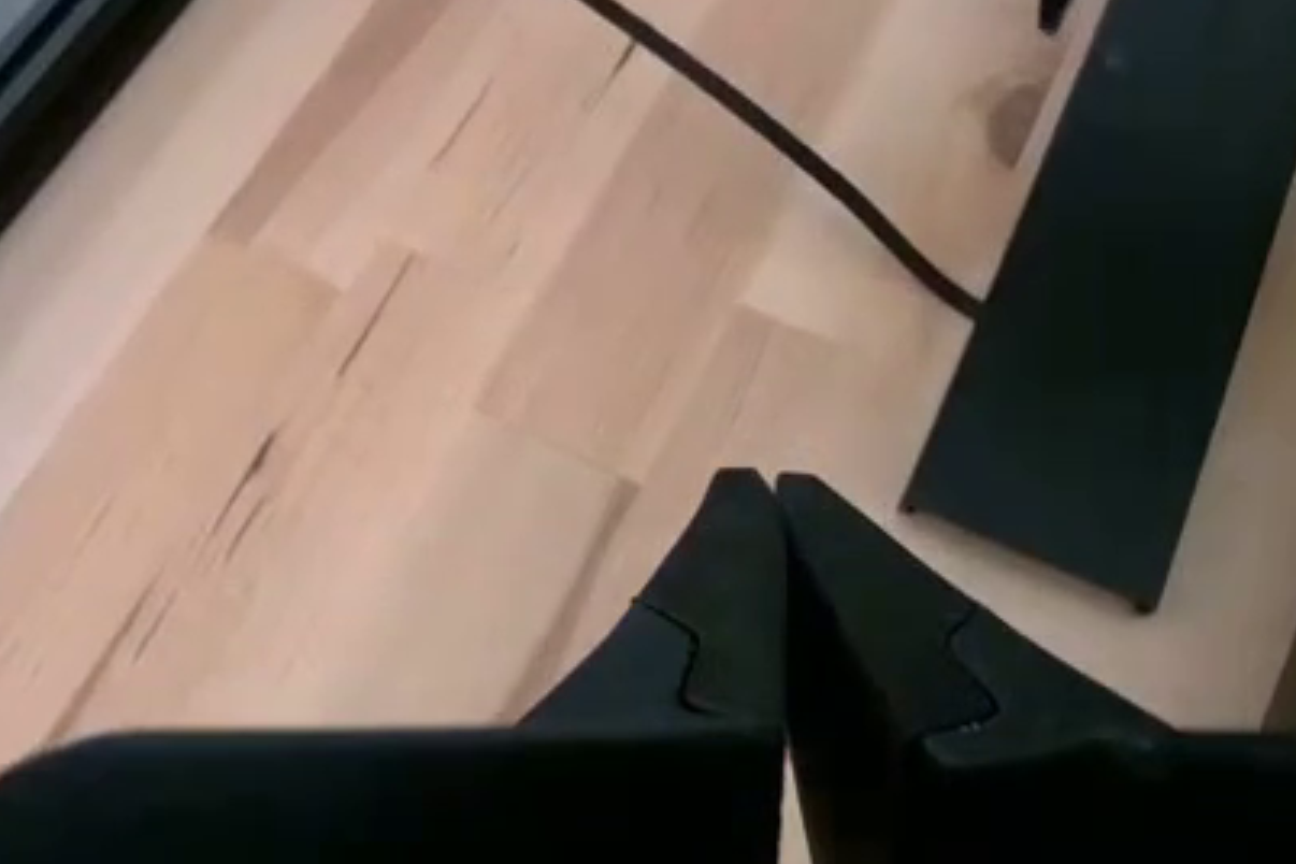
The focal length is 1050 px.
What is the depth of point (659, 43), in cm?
26.8
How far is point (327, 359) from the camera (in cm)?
24.2
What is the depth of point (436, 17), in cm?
28.1
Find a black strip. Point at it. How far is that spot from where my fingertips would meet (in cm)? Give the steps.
Where the fingertips would meet: pixel (785, 532), depth ≈ 11.0 cm
Black strip: pixel (1071, 436), depth ≈ 21.4 cm
Ahead = object depth − fingertip depth = 21.4 − 11.0 = 10.4 cm
Right of the fingertips ≈ 6.9 cm
Down from the fingertips ≈ -0.1 cm
Straight-line distance = √(ahead² + right² + down²) = √(10.4² + 6.9² + (-0.1)²) = 12.5 cm
